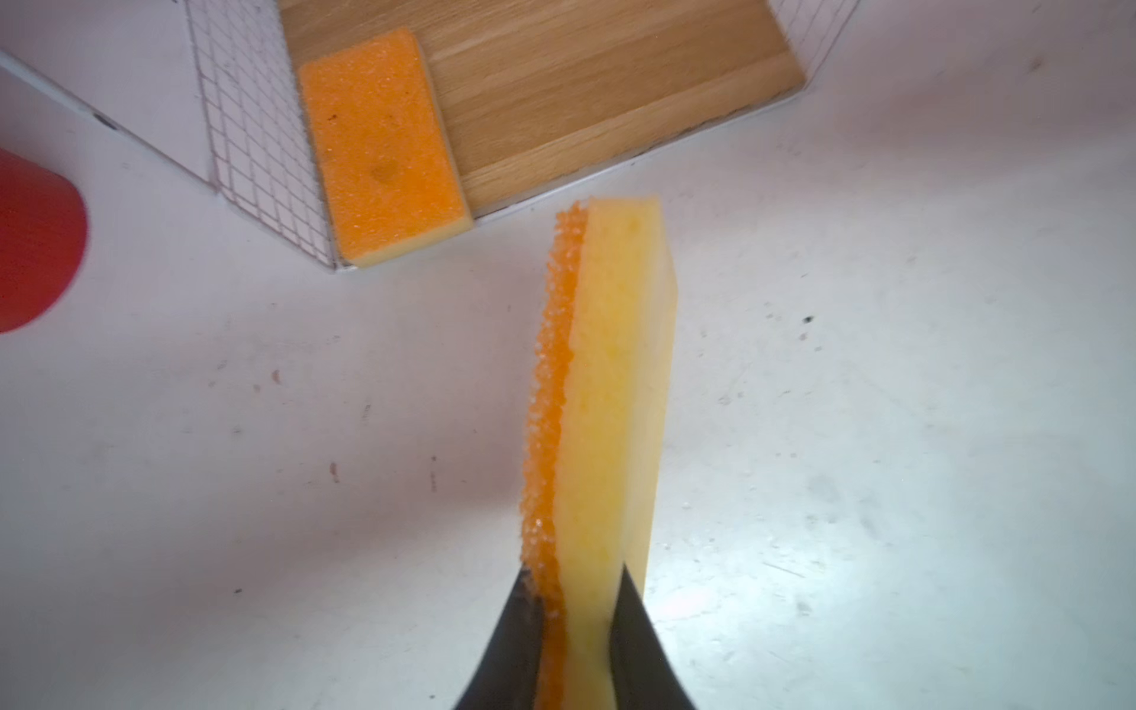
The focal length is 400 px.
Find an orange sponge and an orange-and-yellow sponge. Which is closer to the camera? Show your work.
Orange sponge: pixel (392, 186), depth ≈ 21.4 cm
Orange-and-yellow sponge: pixel (597, 410), depth ≈ 7.7 cm
Depths: 7.7 < 21.4
Closer: orange-and-yellow sponge
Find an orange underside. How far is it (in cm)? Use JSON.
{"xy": [554, 356], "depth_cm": 8.0}
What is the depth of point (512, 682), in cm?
5.9
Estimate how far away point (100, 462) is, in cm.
22.8
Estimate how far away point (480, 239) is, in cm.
24.0
